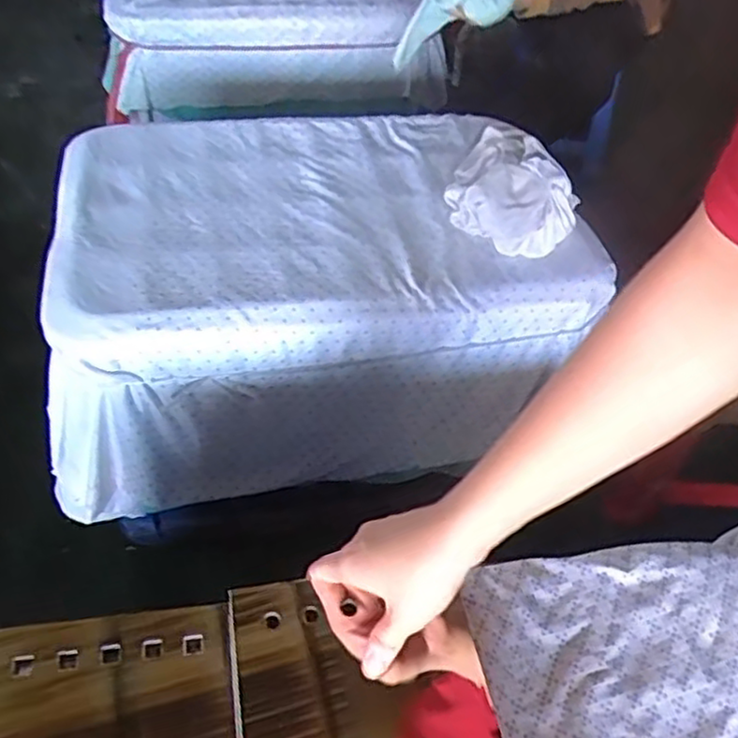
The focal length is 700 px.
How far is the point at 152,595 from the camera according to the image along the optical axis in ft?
3.02

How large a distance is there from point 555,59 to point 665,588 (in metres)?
1.19

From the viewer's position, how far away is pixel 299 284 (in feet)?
2.38

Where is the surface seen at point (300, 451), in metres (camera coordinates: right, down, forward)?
(-0.079, 0.096, 0.804)

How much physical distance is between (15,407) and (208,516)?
378 millimetres

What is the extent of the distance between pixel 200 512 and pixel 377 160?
1.684ft

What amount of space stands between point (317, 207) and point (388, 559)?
51.8cm

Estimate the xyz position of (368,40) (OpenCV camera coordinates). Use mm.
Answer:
(-1, -605, 1287)

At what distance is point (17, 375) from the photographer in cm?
106.4

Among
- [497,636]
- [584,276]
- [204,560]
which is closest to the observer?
[497,636]

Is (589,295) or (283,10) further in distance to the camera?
(283,10)

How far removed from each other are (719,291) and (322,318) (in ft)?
1.43

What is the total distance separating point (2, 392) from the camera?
1.05 meters

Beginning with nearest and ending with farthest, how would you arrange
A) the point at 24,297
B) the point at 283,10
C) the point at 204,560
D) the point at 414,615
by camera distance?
the point at 414,615 < the point at 204,560 < the point at 24,297 < the point at 283,10

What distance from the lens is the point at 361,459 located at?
0.83 metres

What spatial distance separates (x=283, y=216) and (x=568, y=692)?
1.840 ft

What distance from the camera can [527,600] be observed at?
0.50 metres

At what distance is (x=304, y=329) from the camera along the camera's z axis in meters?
0.69

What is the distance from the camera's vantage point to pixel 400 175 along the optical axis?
89.5 centimetres

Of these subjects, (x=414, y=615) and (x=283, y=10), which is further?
(x=283, y=10)

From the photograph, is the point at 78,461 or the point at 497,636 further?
the point at 78,461

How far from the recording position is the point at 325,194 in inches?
33.24

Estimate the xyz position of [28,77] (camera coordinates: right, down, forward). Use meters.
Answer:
(-0.867, -0.743, 1.778)
